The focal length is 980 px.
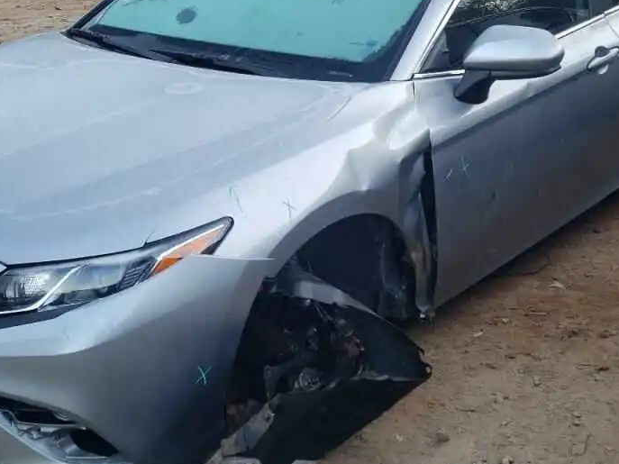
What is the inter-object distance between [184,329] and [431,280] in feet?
3.71

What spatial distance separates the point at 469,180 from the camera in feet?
10.9

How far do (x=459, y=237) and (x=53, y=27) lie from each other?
37.3 feet

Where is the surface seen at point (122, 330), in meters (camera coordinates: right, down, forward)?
(-0.44, 0.23, 2.31)

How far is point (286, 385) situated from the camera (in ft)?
9.35

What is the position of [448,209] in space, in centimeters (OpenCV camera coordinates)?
(45, -7, 326)

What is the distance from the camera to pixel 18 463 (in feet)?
7.92

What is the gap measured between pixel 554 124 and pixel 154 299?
6.55 feet

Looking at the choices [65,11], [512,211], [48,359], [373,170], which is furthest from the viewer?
[65,11]

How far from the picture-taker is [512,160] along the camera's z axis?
3.55 meters

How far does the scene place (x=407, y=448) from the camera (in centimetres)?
306

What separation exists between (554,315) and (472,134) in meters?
0.99

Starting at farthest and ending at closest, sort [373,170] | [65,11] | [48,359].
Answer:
[65,11] > [373,170] > [48,359]

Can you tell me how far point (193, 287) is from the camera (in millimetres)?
2407

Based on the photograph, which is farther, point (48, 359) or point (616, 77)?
point (616, 77)

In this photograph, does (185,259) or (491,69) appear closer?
(185,259)

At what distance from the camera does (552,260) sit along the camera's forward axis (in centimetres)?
445

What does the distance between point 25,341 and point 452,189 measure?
1.56 m

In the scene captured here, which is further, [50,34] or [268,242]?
[50,34]

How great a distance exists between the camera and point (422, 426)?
3.18 meters

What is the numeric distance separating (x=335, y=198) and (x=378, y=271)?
491 millimetres

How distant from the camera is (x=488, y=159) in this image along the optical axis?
3416 millimetres

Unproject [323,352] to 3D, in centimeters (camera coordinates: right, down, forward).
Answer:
(4, 36, 291)
